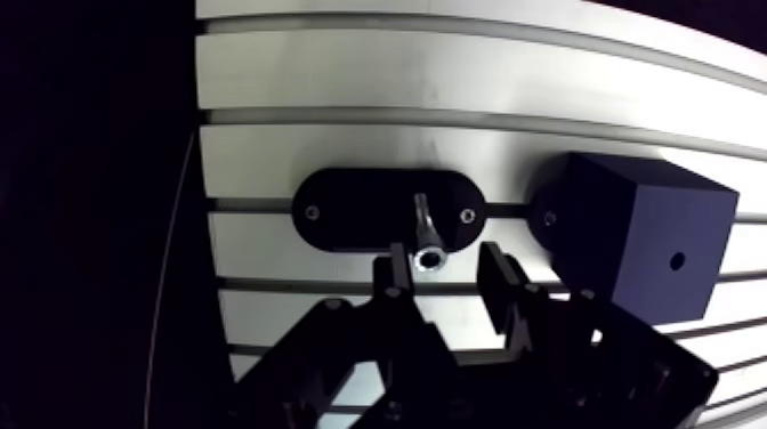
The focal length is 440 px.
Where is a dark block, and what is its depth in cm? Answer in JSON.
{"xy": [639, 245], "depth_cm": 17.2}
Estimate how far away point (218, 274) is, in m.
0.254
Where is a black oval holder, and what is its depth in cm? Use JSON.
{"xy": [341, 211], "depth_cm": 22.6}
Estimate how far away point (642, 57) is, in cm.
21.4
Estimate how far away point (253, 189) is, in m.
0.236
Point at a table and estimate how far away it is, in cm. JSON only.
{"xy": [457, 81], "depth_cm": 21.7}
